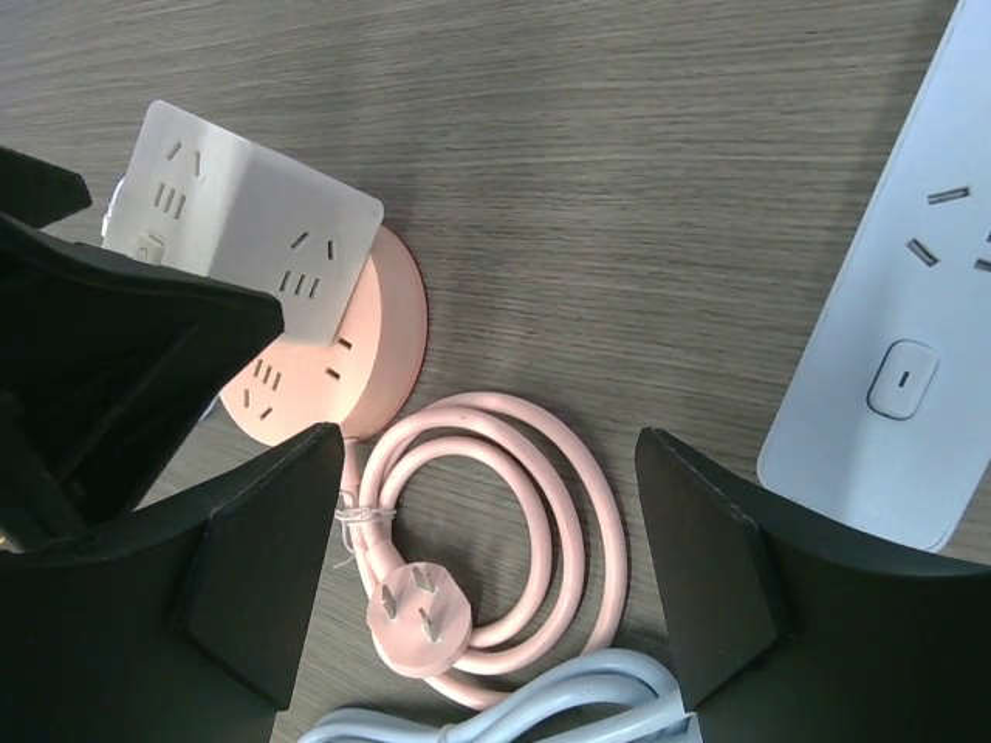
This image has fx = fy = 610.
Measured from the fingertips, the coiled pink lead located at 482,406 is seventy-three millimetres away.
